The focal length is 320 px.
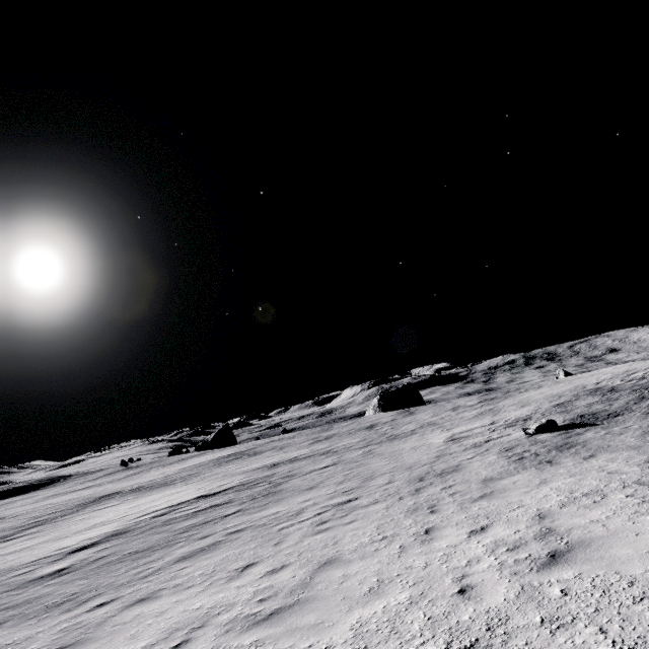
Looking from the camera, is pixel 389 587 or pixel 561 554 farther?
pixel 389 587

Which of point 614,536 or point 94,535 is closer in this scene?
point 614,536

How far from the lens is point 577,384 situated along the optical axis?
32.9 metres

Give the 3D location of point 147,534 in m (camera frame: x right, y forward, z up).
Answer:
(-7.42, 13.61, -8.82)

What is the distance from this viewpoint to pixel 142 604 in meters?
6.62

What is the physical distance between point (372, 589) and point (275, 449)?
42351 millimetres

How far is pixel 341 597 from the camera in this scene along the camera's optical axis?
16.1 ft

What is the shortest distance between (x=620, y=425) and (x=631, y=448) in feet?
16.2

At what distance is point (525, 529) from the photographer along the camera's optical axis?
5.54 metres

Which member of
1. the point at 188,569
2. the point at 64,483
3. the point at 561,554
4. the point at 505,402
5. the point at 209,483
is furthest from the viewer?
the point at 64,483

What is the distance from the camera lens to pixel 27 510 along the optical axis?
125 ft

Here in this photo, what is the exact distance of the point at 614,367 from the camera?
4091 cm

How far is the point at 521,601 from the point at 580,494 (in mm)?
4188

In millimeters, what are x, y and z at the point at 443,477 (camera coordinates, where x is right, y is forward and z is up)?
(4228, 11516, -5416)

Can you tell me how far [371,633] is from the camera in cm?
381

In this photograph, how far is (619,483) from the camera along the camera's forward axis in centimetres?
657

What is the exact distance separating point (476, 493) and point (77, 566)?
13485 millimetres

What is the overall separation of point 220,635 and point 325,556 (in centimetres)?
261

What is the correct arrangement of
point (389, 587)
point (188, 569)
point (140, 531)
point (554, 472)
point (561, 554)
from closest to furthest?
1. point (561, 554)
2. point (389, 587)
3. point (188, 569)
4. point (554, 472)
5. point (140, 531)

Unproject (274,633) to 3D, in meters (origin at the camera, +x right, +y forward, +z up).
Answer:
(-0.68, 4.39, -4.18)

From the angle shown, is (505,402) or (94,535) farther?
(505,402)

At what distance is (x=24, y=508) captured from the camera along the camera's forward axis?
134 feet

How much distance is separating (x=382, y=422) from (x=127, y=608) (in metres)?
44.2
